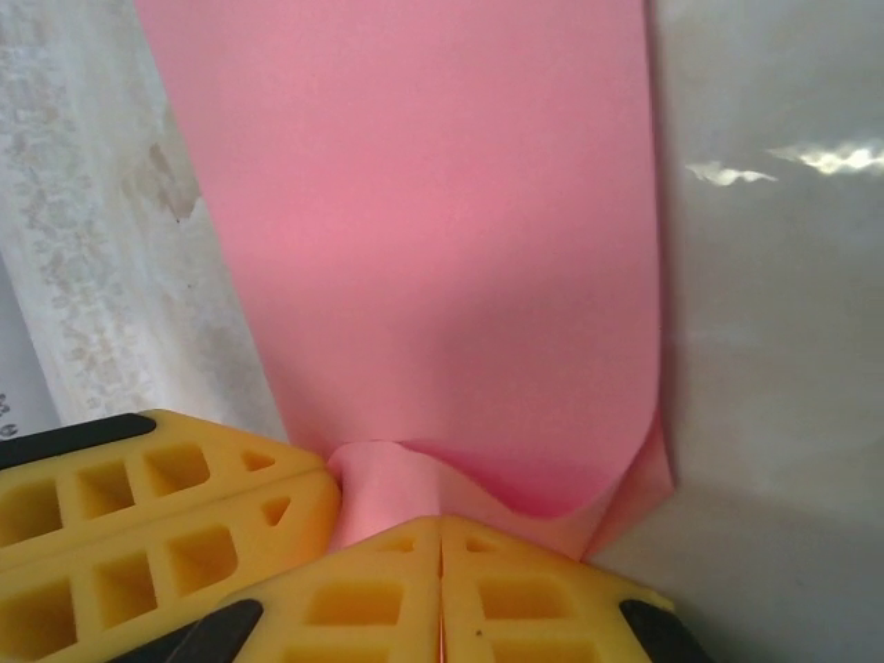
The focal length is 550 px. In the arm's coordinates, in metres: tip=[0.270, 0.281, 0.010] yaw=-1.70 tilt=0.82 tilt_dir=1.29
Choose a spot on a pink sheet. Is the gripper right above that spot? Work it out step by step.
Pink sheet: at (424, 173)
Going straight down, the gripper lands at: (447, 541)
Error right in the image ≈ -0.001 m
Error up in the image ≈ 0.061 m
Image right, in the arm's axes = (cos(yaw), sin(yaw)) = (cos(-1.70), sin(-1.70)) = (-0.129, -0.992)
Image up, in the arm's axes = (-sin(yaw), cos(yaw)) = (0.992, -0.129)
Move = error right × image right + error up × image up = -0.001 × (-0.129, -0.992) + 0.061 × (0.992, -0.129) = (0.061, -0.007) m
Target = tip + move = (0.270, 0.281) + (0.061, -0.007) = (0.331, 0.274) m
Length of the move = √(0.061² + (-0.007)²) = 0.061 m
Lined up (within 0.02 m)? 0.061 ≥ 0.02, so no
